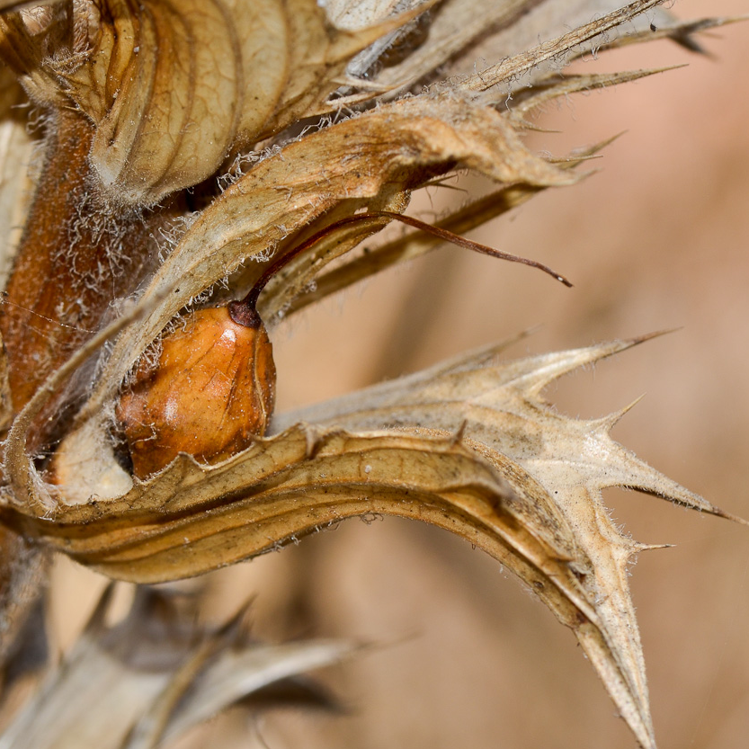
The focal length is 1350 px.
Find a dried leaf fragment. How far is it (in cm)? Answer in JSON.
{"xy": [422, 475], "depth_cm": 9.1}
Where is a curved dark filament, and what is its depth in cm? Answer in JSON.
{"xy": [254, 295], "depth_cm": 9.7}
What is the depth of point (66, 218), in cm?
10.4
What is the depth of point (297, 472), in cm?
9.5
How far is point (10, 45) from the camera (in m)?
0.096
